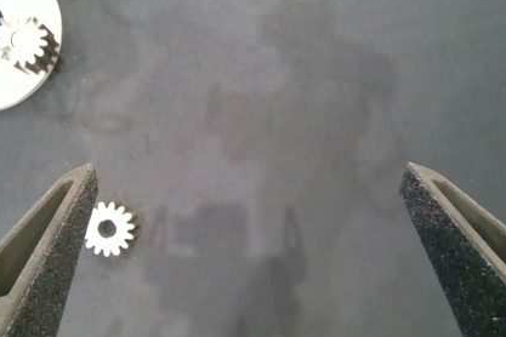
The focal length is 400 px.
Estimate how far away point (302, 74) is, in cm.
32.6
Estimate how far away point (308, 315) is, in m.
0.325
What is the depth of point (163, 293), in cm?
32.5
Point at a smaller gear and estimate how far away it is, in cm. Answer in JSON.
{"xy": [26, 43], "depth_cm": 29.2}
